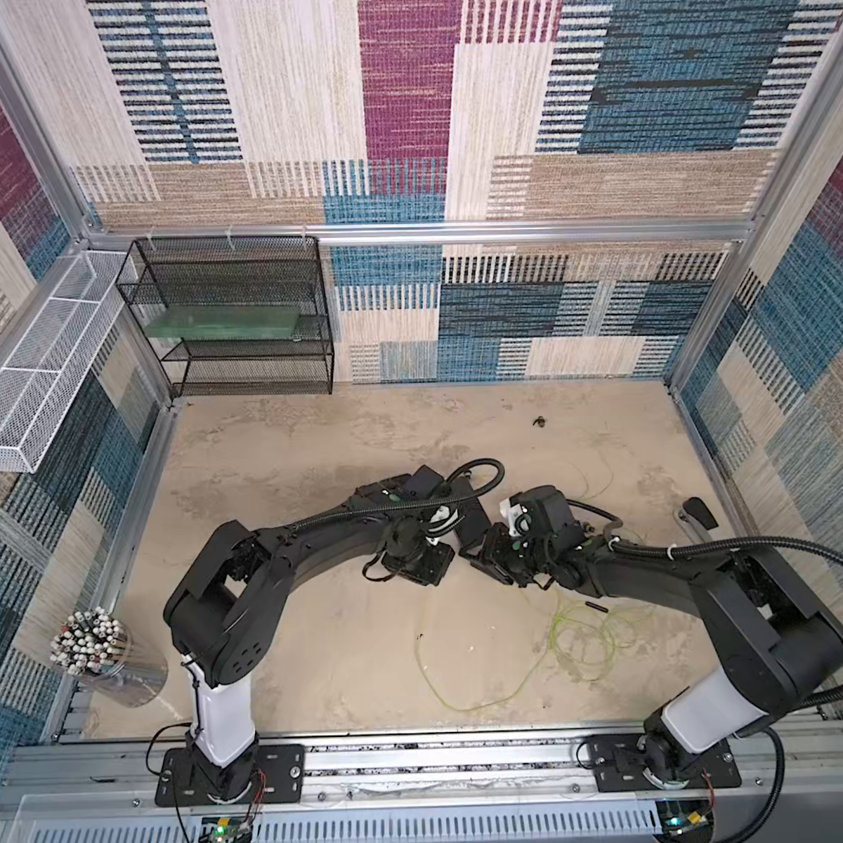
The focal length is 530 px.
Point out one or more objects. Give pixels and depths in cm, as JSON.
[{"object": "clear cup of coloured sticks", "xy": [92, 645], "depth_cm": 68.3}, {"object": "white wire mesh basket", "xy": [56, 371], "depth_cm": 72.7}, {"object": "green board on shelf", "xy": [162, 322], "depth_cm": 103.1}, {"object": "black wire mesh shelf", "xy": [234, 315], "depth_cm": 108.3}]
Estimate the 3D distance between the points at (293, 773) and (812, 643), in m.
0.65
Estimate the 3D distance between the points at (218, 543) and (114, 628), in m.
0.31
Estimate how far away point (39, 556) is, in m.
0.83
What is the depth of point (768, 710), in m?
0.47
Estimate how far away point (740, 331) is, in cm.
104.1
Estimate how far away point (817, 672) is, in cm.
45.9
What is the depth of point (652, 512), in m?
1.02
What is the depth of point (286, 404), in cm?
120.9
